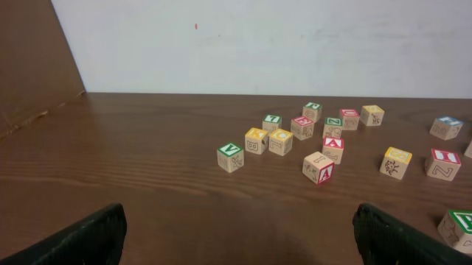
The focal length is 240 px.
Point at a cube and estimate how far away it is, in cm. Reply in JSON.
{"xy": [443, 162], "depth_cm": 32.2}
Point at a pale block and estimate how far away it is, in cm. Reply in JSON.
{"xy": [318, 165], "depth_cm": 32.5}
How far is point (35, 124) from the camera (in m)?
0.52
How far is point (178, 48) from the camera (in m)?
0.58
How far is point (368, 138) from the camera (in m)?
0.43
